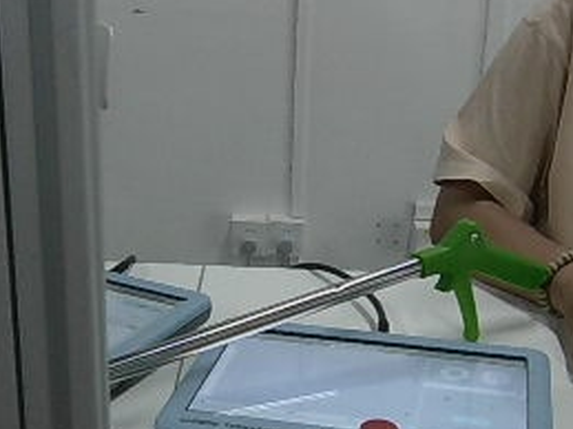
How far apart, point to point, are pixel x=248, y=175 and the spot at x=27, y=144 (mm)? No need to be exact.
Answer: 2020 mm
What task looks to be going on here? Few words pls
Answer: Unclear, maybe handling a tool near tablets
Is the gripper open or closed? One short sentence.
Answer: I can't tell, since no gripper fingers are clearly visible in this view.
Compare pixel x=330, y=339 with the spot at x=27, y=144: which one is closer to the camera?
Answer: The spot at x=27, y=144
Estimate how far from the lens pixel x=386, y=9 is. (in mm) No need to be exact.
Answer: 2256 mm
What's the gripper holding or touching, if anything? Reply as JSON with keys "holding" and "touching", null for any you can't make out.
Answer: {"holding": null, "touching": null}
